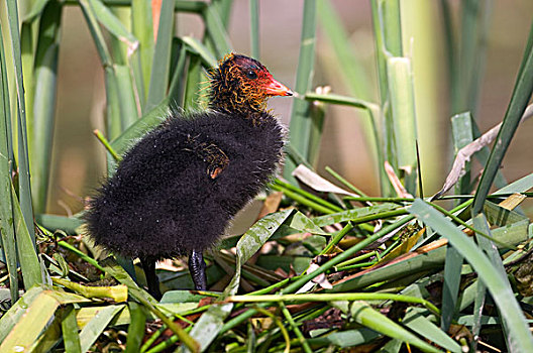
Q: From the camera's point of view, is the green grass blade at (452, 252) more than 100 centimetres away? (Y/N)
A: N
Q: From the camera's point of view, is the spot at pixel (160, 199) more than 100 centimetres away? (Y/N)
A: N
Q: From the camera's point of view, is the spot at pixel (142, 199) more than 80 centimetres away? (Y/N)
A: N
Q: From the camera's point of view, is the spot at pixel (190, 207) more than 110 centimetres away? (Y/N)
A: N
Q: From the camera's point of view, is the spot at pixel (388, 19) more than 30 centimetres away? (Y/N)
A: Y
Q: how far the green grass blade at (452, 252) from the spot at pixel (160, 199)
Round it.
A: 7 inches
